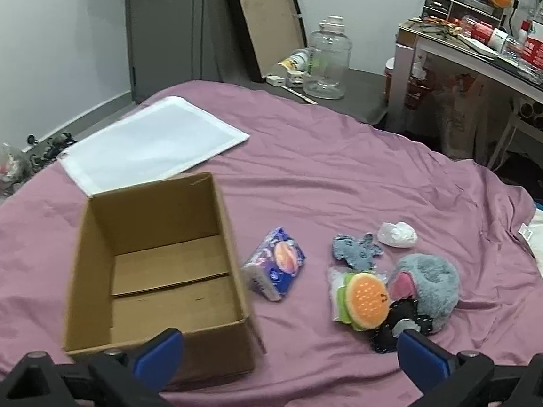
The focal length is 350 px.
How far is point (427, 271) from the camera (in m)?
0.373
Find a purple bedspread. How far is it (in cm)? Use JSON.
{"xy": [342, 180], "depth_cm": 52.9}
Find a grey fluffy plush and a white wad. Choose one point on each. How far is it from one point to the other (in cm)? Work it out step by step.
Grey fluffy plush: at (428, 286), depth ≈ 34.8 cm
White wad: at (396, 234), depth ≈ 44.3 cm
Difference across the image ≈ 5.9 cm
Depth difference = 44.3 − 34.8 = 9.5 cm
Straight-line distance = √(difference across the image² + depth difference²) = √(5.9² + 9.5²) = 11.2 cm
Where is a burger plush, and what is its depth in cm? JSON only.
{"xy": [366, 300], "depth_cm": 34.5}
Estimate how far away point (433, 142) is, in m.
1.061
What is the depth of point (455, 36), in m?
0.637
